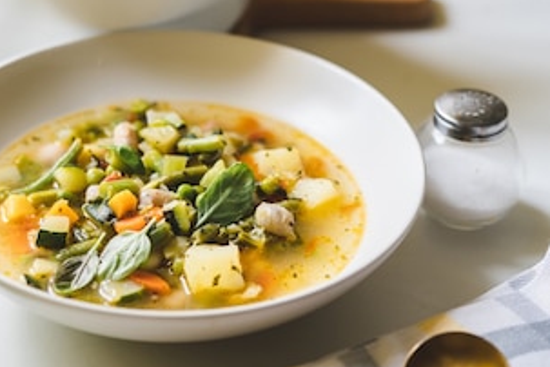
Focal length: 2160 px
[request] Now find how far the salt shaker near 469,158 is from the white plate near 173,79.
[reply] about 6.3 in
[request] Find the distance between the salt shaker and the camera.
[reply] about 39.3 in
[request] Has the spot at 534,326 got more than 24 in of space between it and the camera? (yes/no)
[reply] yes
[request] From this vantage point, how far off is the white plate near 173,79?
[reply] about 42.4 in
